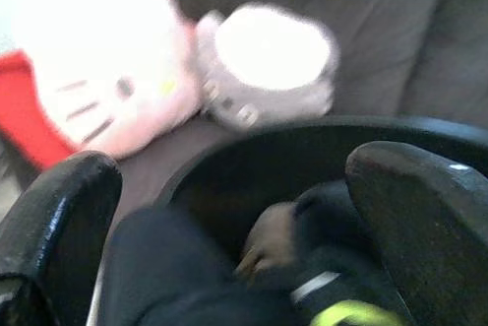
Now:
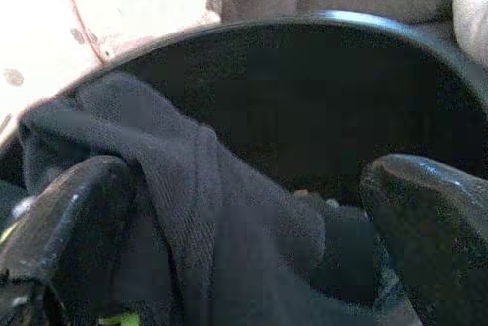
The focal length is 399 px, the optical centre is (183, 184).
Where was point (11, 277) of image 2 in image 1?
on the gripper
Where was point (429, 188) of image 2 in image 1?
on the gripper
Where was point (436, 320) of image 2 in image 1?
on the gripper
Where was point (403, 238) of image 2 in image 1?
on the gripper
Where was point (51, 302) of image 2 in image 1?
on the gripper
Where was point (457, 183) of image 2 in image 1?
on the gripper
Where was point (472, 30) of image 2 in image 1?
out of view
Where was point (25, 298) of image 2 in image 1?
on the gripper
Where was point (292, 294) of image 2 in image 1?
out of view
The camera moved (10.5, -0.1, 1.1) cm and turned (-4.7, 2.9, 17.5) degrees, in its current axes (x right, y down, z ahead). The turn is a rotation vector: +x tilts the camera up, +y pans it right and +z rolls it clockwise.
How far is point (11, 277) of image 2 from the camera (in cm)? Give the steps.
Match in image 1: it moves with the camera, so can't triangulate
Estimated depth ≈ 6.0 cm
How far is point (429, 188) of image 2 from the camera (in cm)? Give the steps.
Match in image 1: it moves with the camera, so can't triangulate
Estimated depth ≈ 7.7 cm
